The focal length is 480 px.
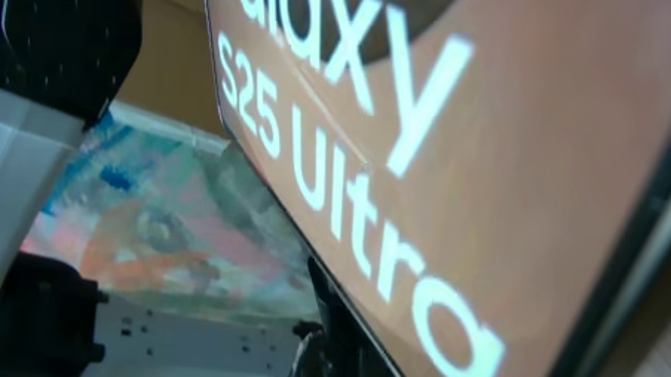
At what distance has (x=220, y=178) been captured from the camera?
1.03 m

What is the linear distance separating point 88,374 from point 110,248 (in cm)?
77.3

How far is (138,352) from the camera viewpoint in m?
0.36

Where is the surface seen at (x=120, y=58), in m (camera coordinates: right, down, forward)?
(-0.085, -0.052, 0.191)

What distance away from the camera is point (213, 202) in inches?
41.79

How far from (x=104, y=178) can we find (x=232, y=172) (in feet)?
0.83

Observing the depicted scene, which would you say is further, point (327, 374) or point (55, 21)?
point (55, 21)

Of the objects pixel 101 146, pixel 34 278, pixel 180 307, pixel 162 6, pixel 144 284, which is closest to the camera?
pixel 34 278

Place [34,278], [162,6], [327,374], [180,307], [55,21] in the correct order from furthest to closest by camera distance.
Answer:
[180,307]
[162,6]
[34,278]
[55,21]
[327,374]

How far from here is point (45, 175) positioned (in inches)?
8.70

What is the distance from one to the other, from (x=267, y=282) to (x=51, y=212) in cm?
52.6

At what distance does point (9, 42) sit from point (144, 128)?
2.624ft

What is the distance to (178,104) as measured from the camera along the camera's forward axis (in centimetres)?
92.5

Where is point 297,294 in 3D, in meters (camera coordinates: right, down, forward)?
(-0.102, 0.287, 1.302)

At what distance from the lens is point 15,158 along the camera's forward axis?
206 millimetres

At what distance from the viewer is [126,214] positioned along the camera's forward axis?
1.01m

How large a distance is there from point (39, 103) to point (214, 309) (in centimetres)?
111.0

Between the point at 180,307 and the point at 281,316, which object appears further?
the point at 281,316

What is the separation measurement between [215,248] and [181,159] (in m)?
0.25

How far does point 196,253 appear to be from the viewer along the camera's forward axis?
3.687ft

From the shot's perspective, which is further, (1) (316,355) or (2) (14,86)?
(2) (14,86)

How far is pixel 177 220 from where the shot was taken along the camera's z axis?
41.69 inches

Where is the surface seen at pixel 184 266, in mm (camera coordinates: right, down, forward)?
(-355, 183, 1132)
